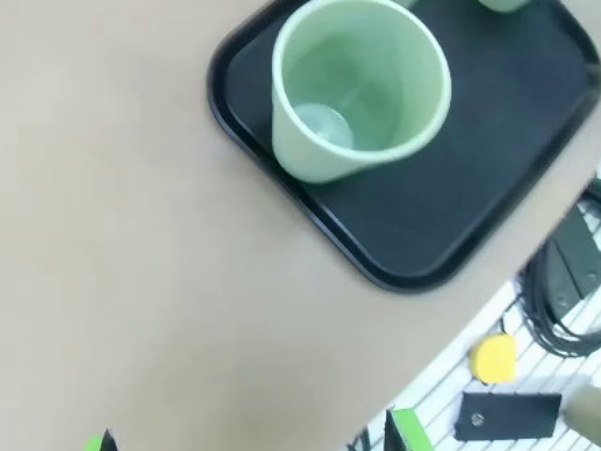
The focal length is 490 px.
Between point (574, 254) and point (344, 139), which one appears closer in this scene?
point (344, 139)

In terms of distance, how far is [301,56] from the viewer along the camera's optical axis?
0.278m

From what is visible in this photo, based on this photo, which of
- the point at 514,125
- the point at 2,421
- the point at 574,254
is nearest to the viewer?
the point at 2,421

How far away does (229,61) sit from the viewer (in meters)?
0.374

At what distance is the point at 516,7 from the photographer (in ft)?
1.309

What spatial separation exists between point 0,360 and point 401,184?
0.362 m

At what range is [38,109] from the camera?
358 mm

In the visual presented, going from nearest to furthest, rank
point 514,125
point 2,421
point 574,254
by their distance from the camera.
point 2,421 → point 514,125 → point 574,254

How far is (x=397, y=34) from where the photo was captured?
251mm

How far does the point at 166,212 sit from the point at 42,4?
22.1cm

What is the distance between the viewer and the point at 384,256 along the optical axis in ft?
1.265

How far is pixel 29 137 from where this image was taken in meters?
0.356

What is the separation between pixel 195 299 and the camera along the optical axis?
0.370m

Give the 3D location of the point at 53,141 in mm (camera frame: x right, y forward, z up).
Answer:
(-196, 359, 70)

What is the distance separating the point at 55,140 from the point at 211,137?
0.419 ft

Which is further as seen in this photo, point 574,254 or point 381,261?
point 574,254

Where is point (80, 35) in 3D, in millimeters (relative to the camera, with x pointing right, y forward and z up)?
(-179, 365, 162)

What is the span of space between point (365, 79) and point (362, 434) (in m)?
0.393

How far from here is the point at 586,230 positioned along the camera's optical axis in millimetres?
564

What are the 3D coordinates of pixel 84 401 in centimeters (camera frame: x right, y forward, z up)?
(-17.3, 35.5, -14.2)

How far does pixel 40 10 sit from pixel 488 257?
441 millimetres

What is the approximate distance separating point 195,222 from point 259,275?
0.209 feet

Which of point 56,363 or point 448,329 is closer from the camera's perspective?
point 56,363
